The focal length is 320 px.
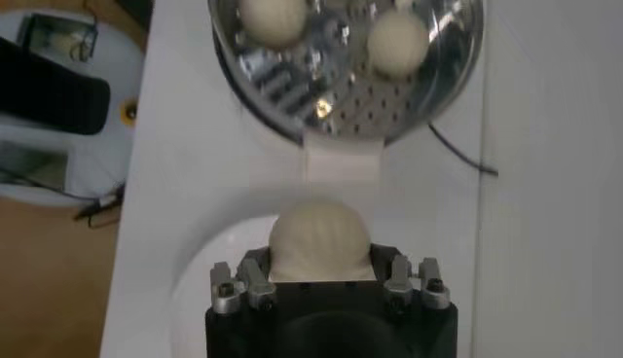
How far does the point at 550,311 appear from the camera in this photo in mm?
604

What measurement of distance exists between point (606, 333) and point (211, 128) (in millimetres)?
837

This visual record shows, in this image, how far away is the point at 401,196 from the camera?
561 mm

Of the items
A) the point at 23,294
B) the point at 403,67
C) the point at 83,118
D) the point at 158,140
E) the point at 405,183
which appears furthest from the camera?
the point at 23,294

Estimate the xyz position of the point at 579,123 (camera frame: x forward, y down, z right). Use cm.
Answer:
(64.2, -12.5, 53.9)

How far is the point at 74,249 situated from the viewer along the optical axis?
108.0 cm

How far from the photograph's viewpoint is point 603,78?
65.7 cm

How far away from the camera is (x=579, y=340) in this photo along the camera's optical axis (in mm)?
613

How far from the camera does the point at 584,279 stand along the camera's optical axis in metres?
0.624

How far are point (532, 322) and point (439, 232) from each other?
0.256m

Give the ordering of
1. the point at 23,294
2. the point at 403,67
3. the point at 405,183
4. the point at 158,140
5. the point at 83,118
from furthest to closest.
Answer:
the point at 23,294 > the point at 83,118 > the point at 405,183 > the point at 158,140 > the point at 403,67

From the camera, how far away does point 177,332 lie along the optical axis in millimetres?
453

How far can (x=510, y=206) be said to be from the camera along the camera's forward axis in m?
0.602

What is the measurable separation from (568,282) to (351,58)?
0.605 meters

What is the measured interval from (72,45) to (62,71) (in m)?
0.246

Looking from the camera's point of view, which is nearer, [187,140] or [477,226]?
[187,140]

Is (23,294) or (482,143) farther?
(23,294)

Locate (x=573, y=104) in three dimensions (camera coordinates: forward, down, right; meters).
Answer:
(0.641, -0.162, 0.526)

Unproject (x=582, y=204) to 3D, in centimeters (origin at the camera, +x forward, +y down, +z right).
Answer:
(63.2, 4.0, 53.6)

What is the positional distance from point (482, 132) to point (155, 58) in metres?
0.585

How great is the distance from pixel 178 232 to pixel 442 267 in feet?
1.463

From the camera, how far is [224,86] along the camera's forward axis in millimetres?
515

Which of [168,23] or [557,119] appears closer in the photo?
[168,23]
